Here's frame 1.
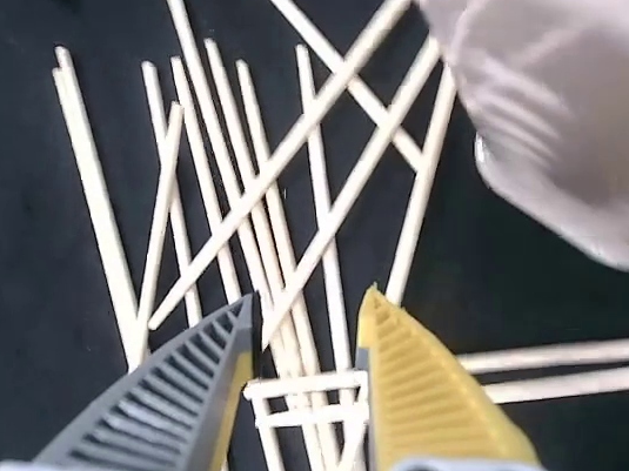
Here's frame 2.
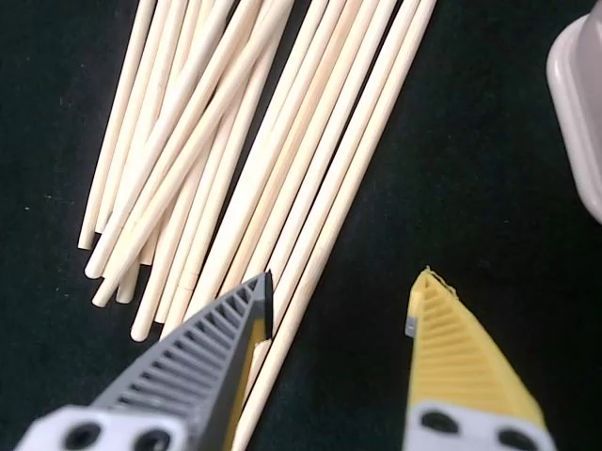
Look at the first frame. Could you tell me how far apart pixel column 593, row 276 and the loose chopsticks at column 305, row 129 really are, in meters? About 0.114m, straight-line.
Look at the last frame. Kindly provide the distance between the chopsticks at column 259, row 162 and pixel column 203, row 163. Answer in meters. About 0.023m apart.
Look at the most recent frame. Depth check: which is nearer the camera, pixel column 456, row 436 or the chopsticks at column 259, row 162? Pixel column 456, row 436 sits closer.
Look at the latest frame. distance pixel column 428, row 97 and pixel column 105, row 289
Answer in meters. ~0.136m
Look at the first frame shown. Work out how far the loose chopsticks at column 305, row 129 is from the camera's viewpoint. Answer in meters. The depth is 0.214m.
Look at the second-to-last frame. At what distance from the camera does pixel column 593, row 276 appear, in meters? Depth: 0.179m.
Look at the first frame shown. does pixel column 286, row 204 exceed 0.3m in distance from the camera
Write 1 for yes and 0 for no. 0
